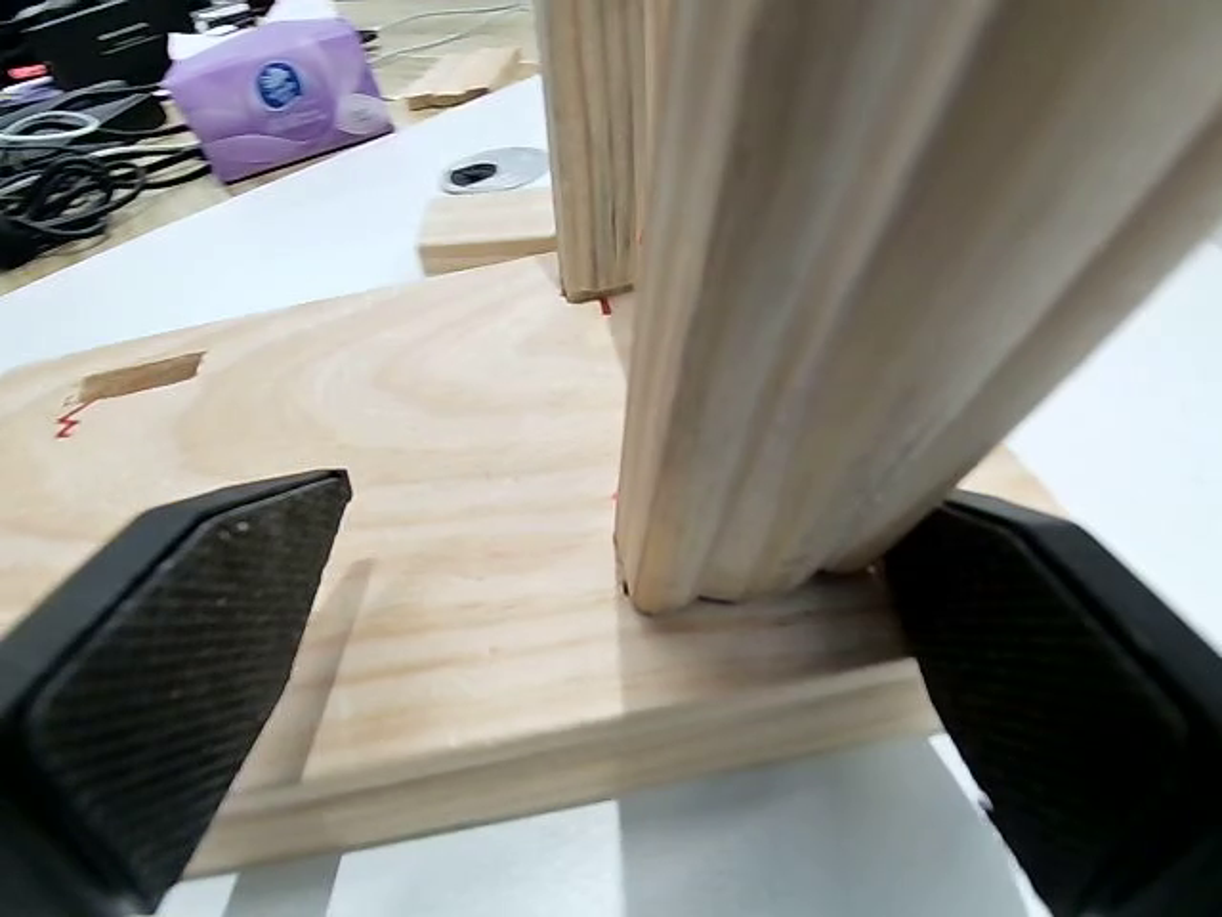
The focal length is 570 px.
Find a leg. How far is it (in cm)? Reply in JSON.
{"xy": [821, 285], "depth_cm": 5.0}
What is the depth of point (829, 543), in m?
0.083
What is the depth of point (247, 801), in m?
0.080
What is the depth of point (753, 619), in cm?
9.2
